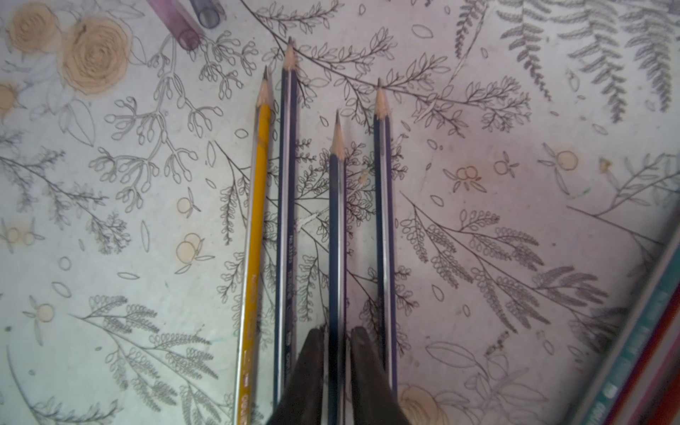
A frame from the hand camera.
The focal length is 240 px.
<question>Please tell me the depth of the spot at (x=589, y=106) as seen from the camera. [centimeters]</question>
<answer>10.4</answer>
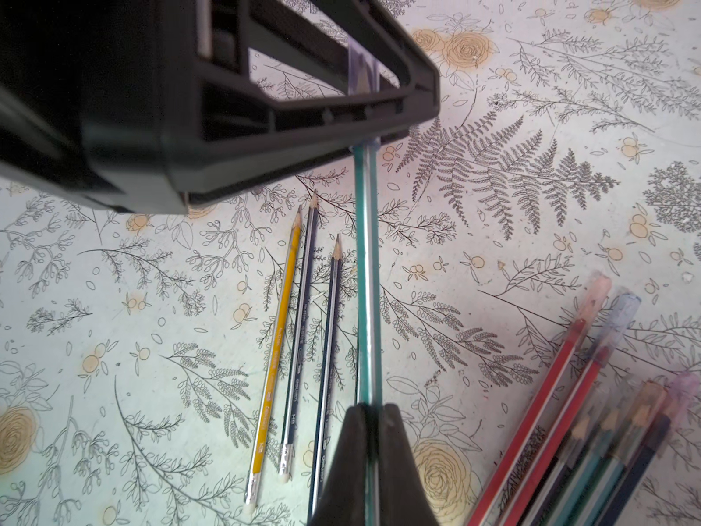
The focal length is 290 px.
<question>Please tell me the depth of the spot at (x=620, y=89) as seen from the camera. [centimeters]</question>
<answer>22.0</answer>
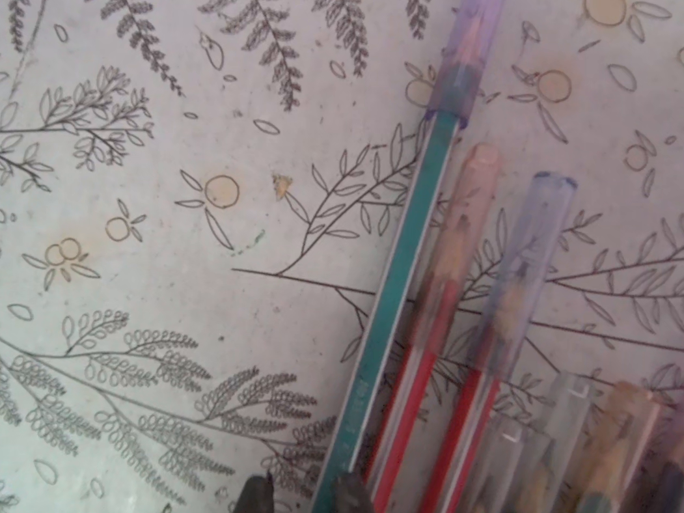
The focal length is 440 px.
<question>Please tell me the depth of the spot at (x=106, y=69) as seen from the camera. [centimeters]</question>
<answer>10.8</answer>
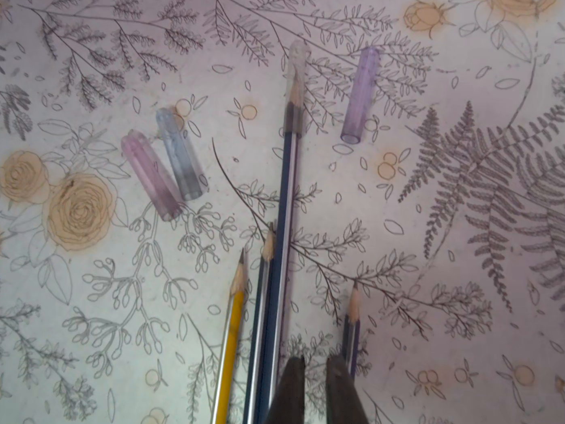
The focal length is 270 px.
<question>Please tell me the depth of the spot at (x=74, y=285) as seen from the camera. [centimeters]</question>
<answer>15.2</answer>
